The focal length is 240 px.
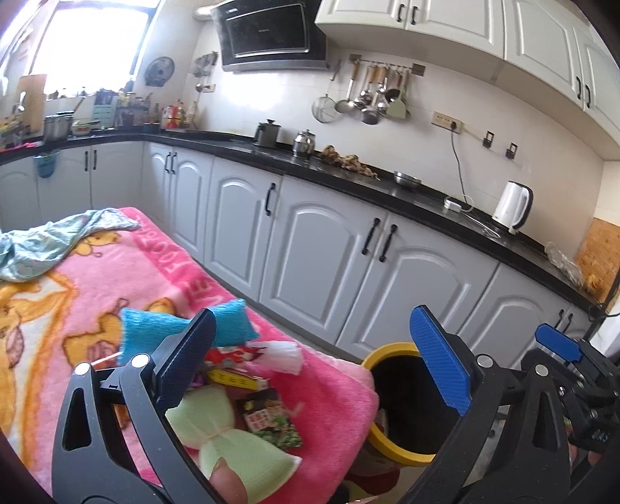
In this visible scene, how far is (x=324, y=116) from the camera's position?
1226mm

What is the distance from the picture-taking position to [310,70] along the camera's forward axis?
118.6cm

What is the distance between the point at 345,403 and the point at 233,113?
1.87m

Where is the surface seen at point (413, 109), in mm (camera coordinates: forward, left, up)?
(1014, -539, 713)

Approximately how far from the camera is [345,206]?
2.487ft

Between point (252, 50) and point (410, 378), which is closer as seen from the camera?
point (410, 378)

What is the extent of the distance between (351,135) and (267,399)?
1.29 m

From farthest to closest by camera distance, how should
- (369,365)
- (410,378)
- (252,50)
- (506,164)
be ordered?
(252,50) > (506,164) > (410,378) > (369,365)

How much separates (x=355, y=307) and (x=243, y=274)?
54.1cm

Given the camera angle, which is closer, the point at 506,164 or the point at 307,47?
the point at 506,164

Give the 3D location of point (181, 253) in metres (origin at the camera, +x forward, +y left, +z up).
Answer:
(0.444, 0.267, -0.015)

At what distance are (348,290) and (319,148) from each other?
0.88m

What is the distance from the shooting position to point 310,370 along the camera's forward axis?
28.7 centimetres

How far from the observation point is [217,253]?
44.69 inches

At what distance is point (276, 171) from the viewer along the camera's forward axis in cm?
84.2

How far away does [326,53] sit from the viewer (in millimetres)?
1007

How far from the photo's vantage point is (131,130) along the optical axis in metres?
1.30

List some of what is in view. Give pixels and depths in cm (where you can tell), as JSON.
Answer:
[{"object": "white crumpled tissue", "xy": [282, 355], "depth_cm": 26.0}, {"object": "yellow-rimmed bin", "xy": [391, 454]}, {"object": "yellow-edged wrapper", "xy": [236, 378], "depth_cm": 21.0}, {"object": "red printed wrapper", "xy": [233, 355], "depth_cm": 22.1}, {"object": "pink blanket", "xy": [127, 271], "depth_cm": 34.7}, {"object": "white cabinets", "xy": [321, 252], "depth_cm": 84.7}]
